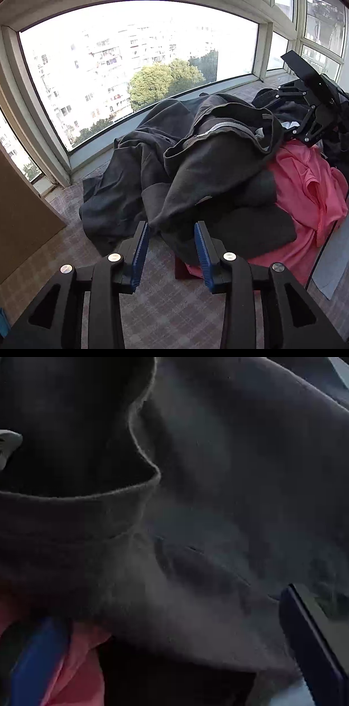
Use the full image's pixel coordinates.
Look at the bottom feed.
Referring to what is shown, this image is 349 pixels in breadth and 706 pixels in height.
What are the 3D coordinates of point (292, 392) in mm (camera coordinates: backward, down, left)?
(-157, -67, -58)

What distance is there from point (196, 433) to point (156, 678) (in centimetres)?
10.6

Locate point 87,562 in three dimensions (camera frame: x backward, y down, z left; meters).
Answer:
(-0.103, 0.010, 0.026)

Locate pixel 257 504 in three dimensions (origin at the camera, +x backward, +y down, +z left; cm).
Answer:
(-16.7, -1.3, -4.0)

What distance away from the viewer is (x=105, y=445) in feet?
0.356

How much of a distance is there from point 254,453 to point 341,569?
0.083m

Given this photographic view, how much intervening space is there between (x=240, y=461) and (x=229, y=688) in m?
0.105

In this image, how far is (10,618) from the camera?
10.9cm

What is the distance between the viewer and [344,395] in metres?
0.221

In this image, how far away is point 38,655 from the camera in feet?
0.263

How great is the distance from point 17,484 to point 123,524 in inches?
1.73

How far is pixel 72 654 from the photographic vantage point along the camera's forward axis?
0.360 ft

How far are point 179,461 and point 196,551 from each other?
39 millimetres

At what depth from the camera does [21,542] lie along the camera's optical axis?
0.338 feet

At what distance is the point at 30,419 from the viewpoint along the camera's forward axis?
107 millimetres

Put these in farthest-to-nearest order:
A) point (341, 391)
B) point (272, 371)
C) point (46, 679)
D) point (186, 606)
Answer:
point (341, 391) → point (272, 371) → point (186, 606) → point (46, 679)

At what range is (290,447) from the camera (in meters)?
0.166

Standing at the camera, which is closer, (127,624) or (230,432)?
(127,624)

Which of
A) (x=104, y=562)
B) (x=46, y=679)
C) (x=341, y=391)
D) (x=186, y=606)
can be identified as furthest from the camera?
(x=341, y=391)

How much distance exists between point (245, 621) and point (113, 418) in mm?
95

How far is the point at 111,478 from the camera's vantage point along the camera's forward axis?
108 millimetres

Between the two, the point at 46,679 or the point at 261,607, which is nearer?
the point at 46,679
